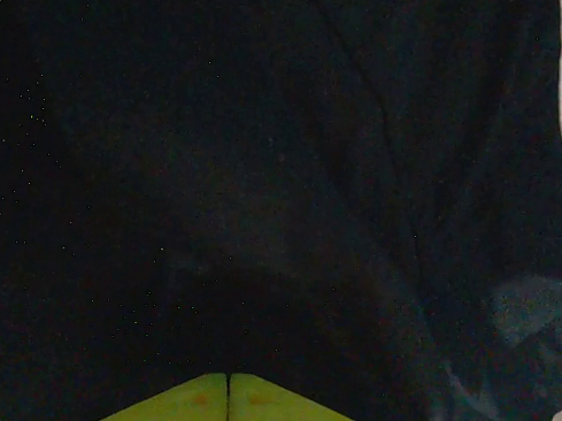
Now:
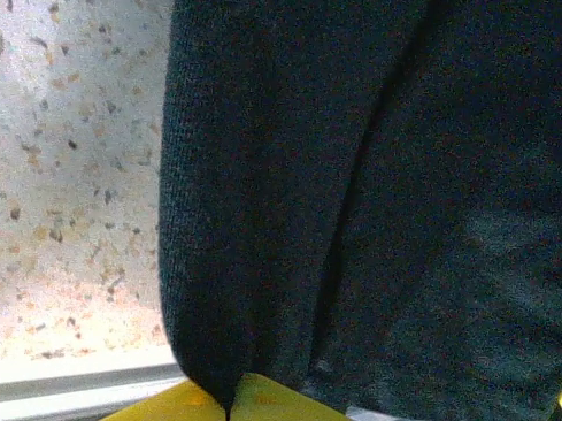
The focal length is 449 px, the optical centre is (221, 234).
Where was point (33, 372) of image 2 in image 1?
out of view
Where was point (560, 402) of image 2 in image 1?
out of view
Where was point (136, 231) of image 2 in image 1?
out of view
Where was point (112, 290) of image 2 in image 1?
out of view
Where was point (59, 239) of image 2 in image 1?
out of view
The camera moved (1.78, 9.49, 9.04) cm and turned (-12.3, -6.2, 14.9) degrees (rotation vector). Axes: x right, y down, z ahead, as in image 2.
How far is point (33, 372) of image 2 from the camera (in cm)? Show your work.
Same point in image 1: out of view, so can't triangulate
Depth by eye ~ 11.8 cm
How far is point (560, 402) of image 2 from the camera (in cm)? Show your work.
Same point in image 1: out of view, so can't triangulate
Depth by eye ~ 17.8 cm
